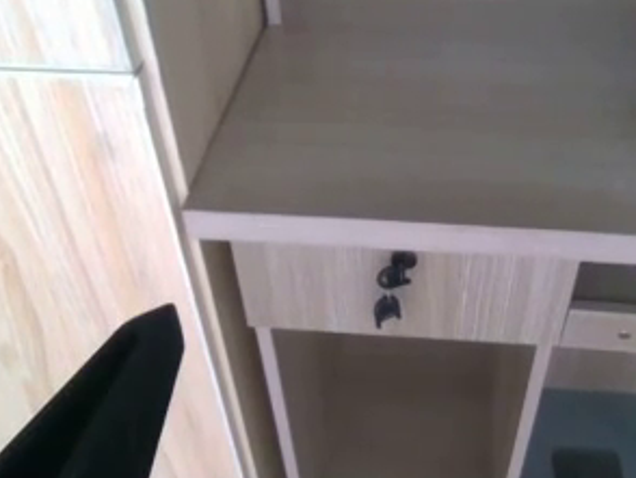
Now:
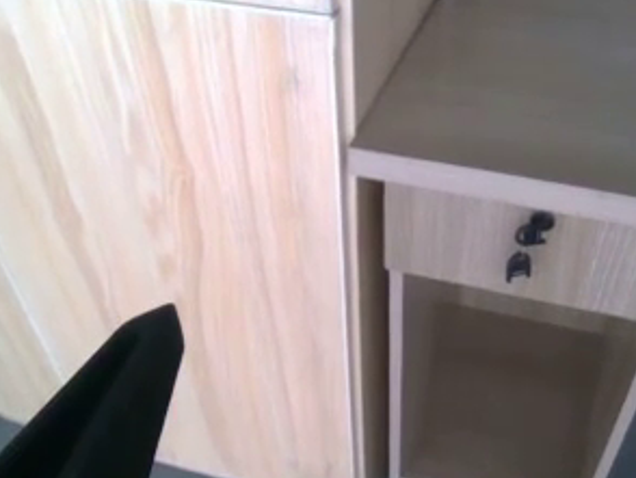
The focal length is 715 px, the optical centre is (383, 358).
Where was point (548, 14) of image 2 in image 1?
[382, 32]
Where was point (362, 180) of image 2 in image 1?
[205, 242]
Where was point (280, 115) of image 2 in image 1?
[98, 184]
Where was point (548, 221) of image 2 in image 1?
[410, 260]
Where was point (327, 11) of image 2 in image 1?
[128, 69]
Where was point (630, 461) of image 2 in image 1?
[538, 460]
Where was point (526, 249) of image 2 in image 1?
[392, 291]
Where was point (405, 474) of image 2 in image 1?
out of view
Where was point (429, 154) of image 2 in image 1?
[272, 206]
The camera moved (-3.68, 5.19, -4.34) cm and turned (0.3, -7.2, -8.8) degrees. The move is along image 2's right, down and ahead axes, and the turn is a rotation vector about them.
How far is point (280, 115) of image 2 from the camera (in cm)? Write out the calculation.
Same point in image 1: (98, 184)
Lens distortion: small
Without the rotation = (98, 184) rotated by (-0.3, 7.2, 8.8) degrees = (226, 161)
Parallax in x = 226 - 280 = -54 px
Pixels from centre = 226 - 383 = -157 px
Depth = (focal length · move right - pixels from centre · move ahead) / parallax = (715 · (-3.68) - (-157) · (-4.34)) / (-54) = (-2631.2 - 681.38) / (-54) = -3312.58 / (-54) = 61.3 cm
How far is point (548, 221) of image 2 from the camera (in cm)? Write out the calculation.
Same point in image 1: (410, 260)
Lens distortion: small
Without the rotation = (410, 260) rotated by (-0.3, 7.2, 8.8) degrees = (515, 275)
Parallax in y = 275 - 221 = 54 px
Pixels from centre = 275 - 358 = -83 px
Depth = (focal length · move down - pixels from centre · move ahead) / parallax = (715 · 5.19 - (-83) · (-4.34)) / 54 = (3710.85 - 360.22) / 54 = 3350.63 / 54 = 62.0 cm
